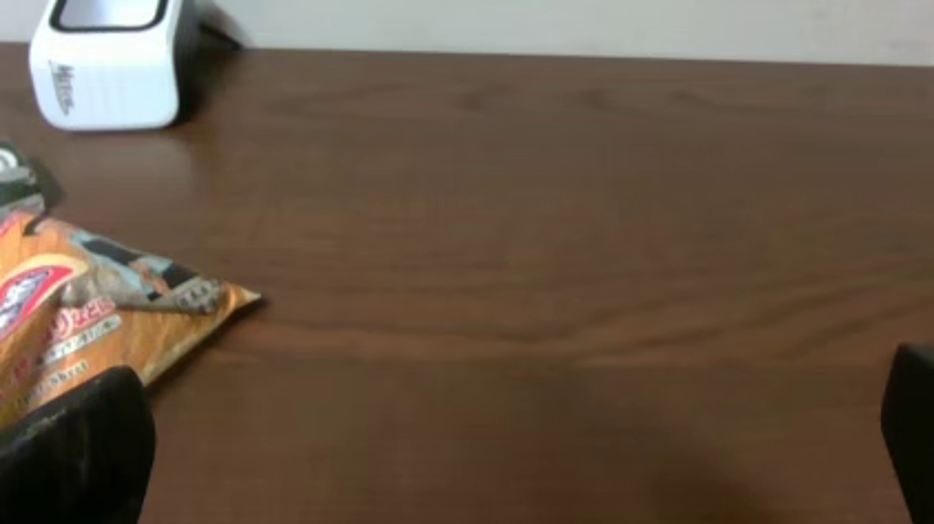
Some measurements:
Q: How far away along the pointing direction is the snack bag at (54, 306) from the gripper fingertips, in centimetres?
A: approximately 15.7 centimetres
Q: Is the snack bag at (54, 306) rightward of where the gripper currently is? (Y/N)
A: N
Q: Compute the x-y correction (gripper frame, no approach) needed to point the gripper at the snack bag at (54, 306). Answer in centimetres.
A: 17.6 centimetres to the left, 9.5 centimetres down
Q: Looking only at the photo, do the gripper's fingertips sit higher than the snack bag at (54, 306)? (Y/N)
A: N
